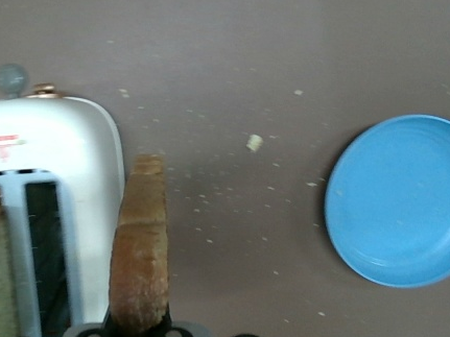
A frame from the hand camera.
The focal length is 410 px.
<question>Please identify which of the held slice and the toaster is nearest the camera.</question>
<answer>The held slice</answer>
